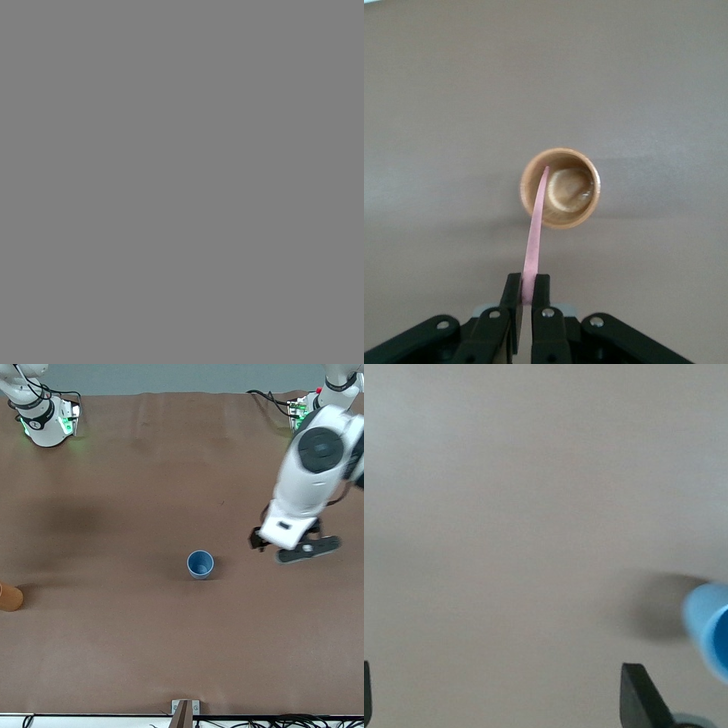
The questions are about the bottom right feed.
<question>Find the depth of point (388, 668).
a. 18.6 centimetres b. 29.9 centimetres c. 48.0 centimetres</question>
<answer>c. 48.0 centimetres</answer>
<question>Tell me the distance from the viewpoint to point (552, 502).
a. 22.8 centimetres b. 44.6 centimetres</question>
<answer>b. 44.6 centimetres</answer>
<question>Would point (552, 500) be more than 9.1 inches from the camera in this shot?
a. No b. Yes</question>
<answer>b. Yes</answer>
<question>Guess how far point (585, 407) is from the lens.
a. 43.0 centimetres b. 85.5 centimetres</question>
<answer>a. 43.0 centimetres</answer>
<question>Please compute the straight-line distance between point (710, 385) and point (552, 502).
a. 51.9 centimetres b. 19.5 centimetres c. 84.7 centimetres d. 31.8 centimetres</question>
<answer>b. 19.5 centimetres</answer>
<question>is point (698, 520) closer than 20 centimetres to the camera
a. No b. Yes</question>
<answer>a. No</answer>
